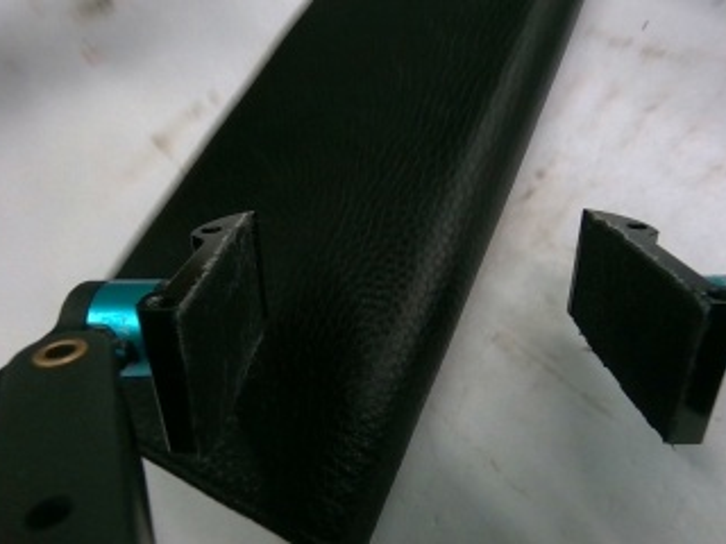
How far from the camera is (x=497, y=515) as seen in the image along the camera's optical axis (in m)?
0.093

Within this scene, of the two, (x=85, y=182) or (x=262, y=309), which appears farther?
(x=85, y=182)

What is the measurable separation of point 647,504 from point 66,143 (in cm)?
23.2

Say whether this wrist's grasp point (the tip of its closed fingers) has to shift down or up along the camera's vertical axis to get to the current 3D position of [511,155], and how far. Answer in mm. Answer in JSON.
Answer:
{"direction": "up", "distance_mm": 37}

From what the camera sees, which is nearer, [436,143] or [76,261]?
[436,143]

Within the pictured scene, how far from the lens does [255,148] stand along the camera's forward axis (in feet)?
0.499

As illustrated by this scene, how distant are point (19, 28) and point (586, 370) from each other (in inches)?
13.60

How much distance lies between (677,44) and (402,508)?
14.8 centimetres

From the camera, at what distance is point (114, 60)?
0.768 ft

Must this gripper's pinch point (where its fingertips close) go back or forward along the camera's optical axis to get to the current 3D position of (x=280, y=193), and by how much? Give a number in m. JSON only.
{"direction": "forward", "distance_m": 0.021}

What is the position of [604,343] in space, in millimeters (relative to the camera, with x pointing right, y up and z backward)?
(44, -13, -88)

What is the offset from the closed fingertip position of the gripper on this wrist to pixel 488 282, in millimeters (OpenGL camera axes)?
(18, 4, -7)

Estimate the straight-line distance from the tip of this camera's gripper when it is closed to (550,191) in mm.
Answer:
48

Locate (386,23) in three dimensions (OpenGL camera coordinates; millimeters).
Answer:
(8, 83, -164)

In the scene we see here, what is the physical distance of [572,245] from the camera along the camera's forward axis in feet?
0.385

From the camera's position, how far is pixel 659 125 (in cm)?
12.8

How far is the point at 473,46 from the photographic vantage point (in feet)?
0.461

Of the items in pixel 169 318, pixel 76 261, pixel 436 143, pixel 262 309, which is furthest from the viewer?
pixel 76 261

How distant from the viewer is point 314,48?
0.169 metres

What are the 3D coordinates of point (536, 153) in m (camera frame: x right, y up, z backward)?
(0.048, 0.033, -0.135)

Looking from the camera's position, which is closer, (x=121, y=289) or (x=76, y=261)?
(x=121, y=289)

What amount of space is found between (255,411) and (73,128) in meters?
0.177

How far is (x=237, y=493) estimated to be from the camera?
0.092 meters

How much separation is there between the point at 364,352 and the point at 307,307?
0.68 inches

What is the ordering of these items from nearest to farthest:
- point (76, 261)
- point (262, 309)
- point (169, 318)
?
point (169, 318) → point (262, 309) → point (76, 261)

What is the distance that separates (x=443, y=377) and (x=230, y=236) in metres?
0.055

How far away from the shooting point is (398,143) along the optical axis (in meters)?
0.127
